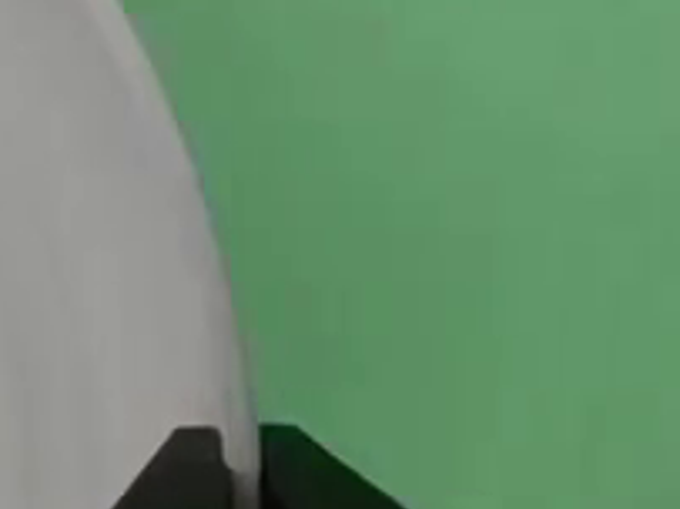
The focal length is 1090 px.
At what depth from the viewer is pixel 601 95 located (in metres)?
0.213

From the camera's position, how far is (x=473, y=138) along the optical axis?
218 mm

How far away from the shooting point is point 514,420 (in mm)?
209

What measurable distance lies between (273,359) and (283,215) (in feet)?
0.096

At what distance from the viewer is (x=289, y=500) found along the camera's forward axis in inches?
3.43

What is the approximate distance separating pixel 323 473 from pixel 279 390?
12.6cm

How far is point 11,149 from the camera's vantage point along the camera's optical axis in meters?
0.115

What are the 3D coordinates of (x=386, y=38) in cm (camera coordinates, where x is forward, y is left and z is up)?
(21.9, -0.8, 4.2)

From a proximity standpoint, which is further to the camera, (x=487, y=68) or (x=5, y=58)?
(x=487, y=68)

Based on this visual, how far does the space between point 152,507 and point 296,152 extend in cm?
14.6

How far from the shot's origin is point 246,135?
222 millimetres

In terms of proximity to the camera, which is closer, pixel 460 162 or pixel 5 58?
pixel 5 58

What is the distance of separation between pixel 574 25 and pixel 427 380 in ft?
0.234

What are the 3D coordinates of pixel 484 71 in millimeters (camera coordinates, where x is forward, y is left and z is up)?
(217, -26, 35)

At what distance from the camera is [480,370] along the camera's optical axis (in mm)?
212

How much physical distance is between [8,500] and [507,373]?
11.3cm

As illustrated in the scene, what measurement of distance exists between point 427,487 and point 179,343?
0.356ft

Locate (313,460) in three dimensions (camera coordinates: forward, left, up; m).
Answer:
(0.097, 0.003, -0.018)

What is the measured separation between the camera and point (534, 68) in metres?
0.216

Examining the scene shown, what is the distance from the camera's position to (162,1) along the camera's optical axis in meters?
0.224
